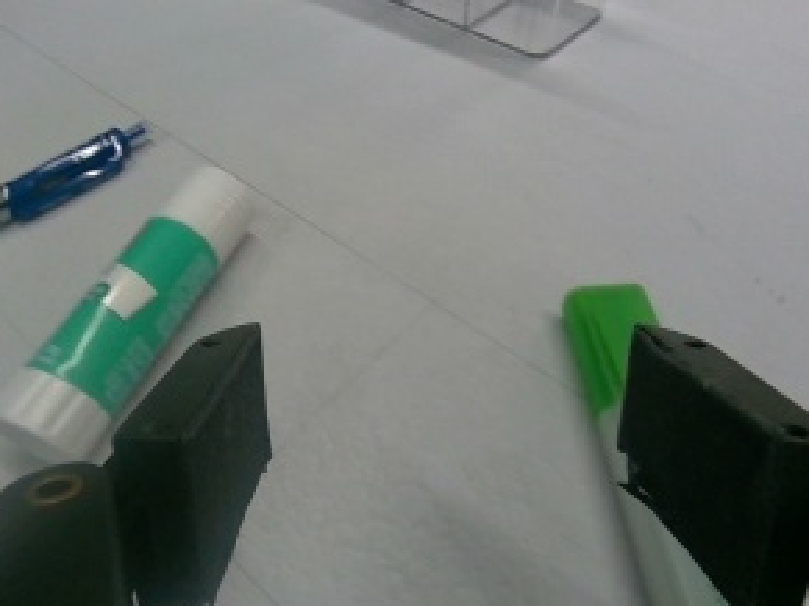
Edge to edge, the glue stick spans 2.4 centimetres.
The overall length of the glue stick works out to 9.6 centimetres.
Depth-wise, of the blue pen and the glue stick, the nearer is the glue stick.
